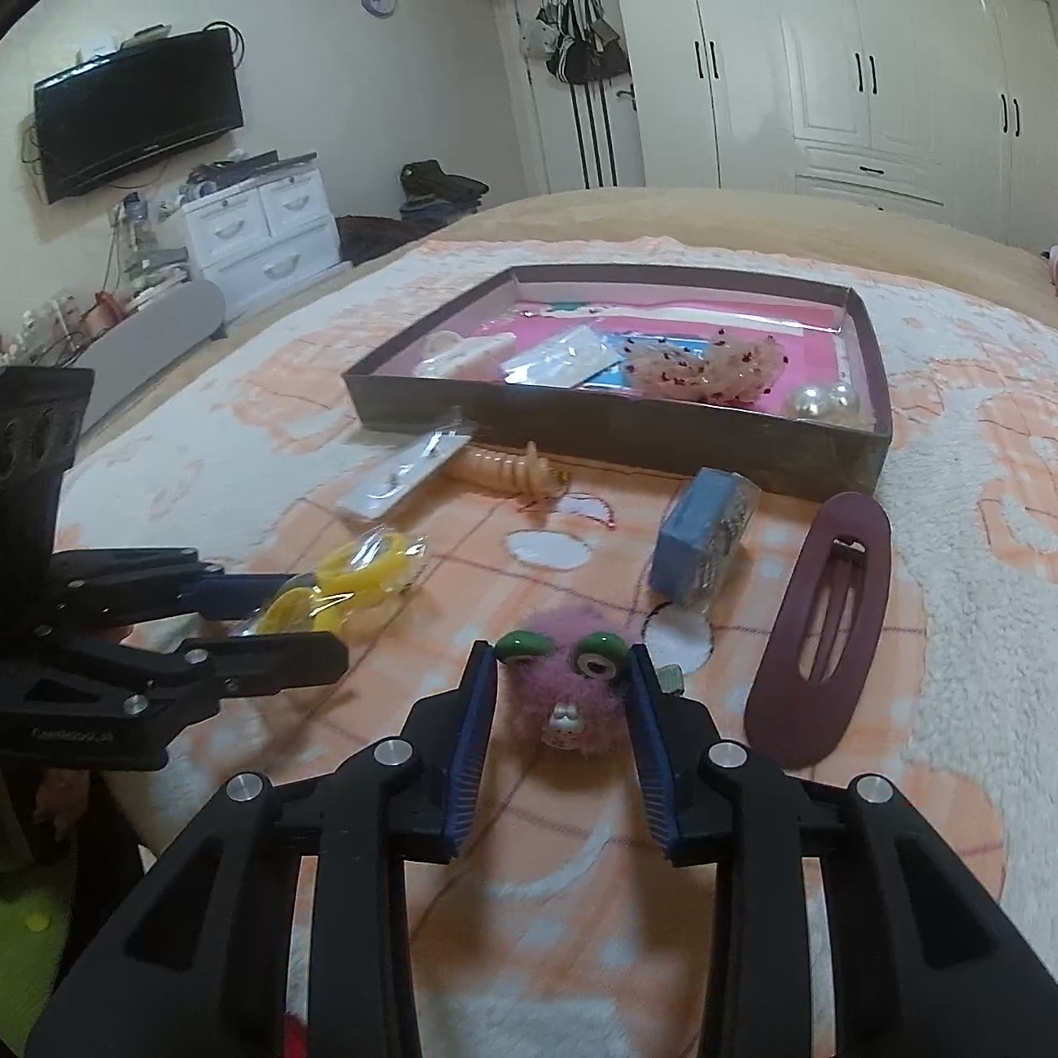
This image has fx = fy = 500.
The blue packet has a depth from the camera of 0.153 metres.
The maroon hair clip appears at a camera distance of 0.134 metres.
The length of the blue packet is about 0.051 metres.
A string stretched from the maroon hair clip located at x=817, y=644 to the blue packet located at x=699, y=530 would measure 0.052 metres.
